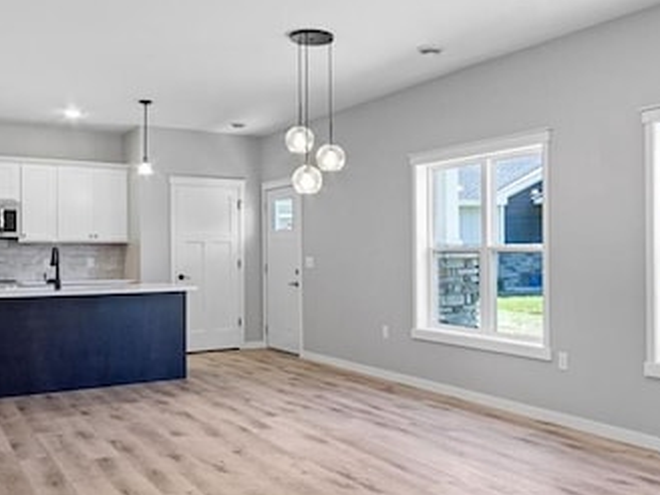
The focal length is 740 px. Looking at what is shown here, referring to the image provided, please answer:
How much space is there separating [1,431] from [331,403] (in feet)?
7.60

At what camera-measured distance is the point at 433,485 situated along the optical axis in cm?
371

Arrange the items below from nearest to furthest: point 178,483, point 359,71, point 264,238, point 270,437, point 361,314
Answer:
point 178,483
point 270,437
point 359,71
point 361,314
point 264,238

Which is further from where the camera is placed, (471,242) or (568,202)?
(471,242)

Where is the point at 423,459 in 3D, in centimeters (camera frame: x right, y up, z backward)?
(54, -121, -417)

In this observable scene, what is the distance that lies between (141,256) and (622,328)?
18.5ft

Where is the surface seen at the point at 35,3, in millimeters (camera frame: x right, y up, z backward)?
(-1708, 1422, -4415)

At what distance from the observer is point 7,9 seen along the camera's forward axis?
4532mm

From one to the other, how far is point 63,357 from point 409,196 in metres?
3.29

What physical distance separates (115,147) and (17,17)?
445 cm

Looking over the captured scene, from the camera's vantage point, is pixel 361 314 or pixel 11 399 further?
pixel 361 314

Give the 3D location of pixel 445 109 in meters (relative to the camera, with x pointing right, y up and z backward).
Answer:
(0.96, 1.14, -6.06)

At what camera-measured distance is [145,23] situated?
479cm

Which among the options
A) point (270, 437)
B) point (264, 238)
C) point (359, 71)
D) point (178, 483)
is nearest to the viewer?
point (178, 483)

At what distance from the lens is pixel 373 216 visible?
23.1 feet

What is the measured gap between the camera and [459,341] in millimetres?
5883

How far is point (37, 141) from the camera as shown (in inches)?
339

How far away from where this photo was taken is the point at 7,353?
6254 mm

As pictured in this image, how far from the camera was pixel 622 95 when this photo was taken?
177 inches

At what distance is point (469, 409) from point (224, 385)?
7.58 ft

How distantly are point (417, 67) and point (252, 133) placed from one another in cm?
367

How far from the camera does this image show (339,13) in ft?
14.9

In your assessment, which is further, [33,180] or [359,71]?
[33,180]
